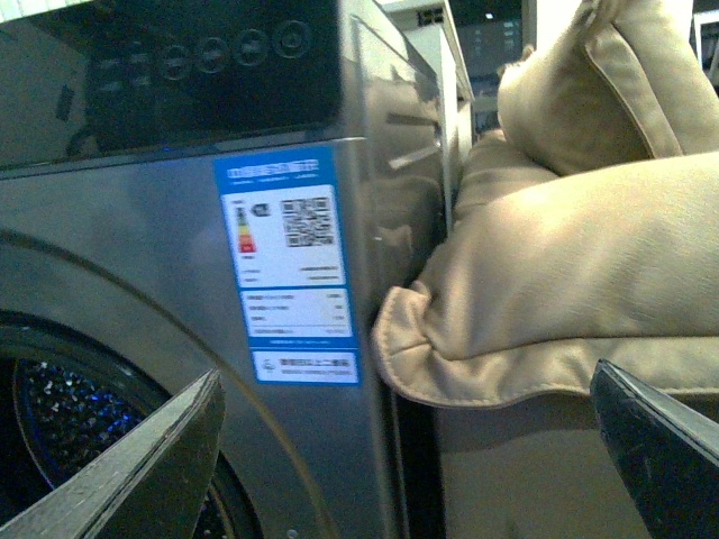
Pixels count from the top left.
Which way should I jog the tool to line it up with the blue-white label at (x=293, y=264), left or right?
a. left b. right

a.

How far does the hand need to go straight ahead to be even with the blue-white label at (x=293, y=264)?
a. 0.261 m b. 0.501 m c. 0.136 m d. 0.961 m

c.

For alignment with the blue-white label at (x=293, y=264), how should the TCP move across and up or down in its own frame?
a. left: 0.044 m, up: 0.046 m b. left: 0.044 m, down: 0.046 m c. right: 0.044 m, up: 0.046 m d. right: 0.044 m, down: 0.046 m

b.

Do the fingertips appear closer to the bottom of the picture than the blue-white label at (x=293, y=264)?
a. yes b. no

a.

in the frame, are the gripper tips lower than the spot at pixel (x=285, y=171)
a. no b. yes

b.

